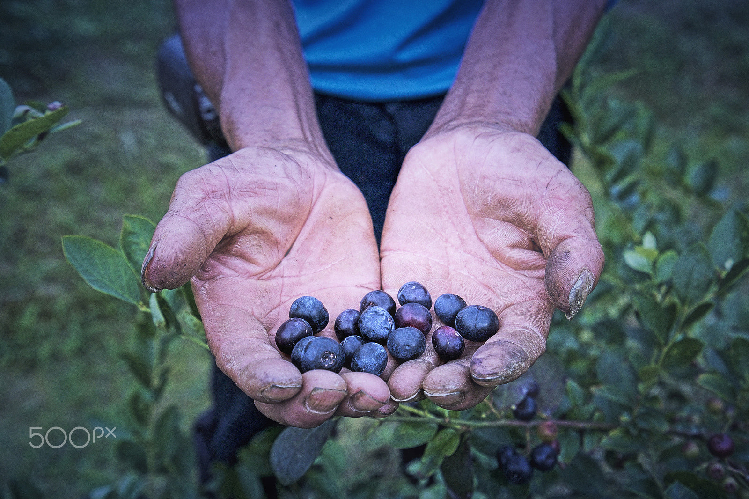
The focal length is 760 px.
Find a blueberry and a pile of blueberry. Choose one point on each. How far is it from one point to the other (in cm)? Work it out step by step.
Blueberry: pixel (477, 323), depth ~ 32.5 cm
Pile of blueberry: pixel (382, 330), depth ~ 33.7 cm
Gap in the image plane ~ 4.1 cm
Depth gap = 33.7 - 32.5 = 1.2 cm
Total distance = sqrt(gap in the image plane**2 + depth gap**2) = sqrt(4.1**2 + 1.2**2) = 4.3 cm
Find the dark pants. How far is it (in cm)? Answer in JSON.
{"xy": [355, 155], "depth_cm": 43.6}
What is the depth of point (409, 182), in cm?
38.7
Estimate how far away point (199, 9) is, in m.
0.445
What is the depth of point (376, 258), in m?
0.377
